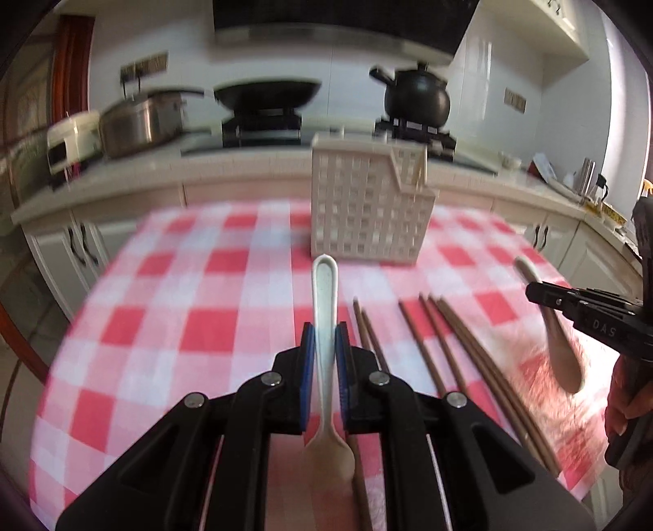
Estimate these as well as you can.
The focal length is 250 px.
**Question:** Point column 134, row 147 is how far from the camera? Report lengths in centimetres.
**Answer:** approximately 52.0cm

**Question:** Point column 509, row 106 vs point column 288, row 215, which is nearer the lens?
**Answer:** point column 288, row 215

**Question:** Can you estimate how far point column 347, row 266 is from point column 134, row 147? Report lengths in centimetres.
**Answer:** approximately 71.9cm

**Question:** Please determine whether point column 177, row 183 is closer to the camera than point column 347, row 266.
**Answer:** no

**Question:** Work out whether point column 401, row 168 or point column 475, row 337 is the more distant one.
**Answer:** point column 401, row 168

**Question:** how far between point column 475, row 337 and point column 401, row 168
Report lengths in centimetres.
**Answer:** approximately 23.5cm

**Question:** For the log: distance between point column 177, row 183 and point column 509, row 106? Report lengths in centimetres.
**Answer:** approximately 149.0cm

